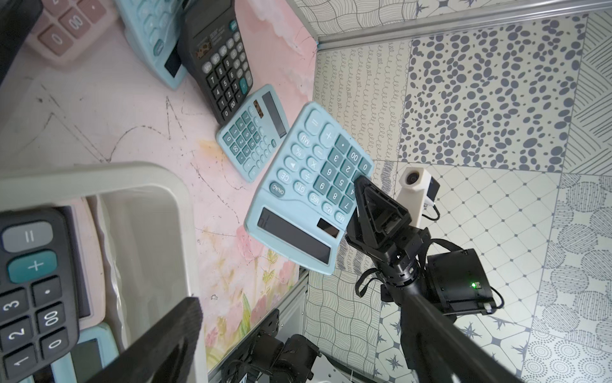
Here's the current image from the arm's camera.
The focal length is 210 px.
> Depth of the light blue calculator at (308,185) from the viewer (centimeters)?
Approximately 23.2 cm.
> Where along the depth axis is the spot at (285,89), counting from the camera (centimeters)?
Approximately 51.7 cm.
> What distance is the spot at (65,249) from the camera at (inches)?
Approximately 6.8 in.
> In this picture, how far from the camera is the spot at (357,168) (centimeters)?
Approximately 26.4 cm.
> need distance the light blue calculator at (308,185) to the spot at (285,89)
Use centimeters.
Approximately 36.2 cm.
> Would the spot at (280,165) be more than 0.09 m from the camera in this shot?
Yes.
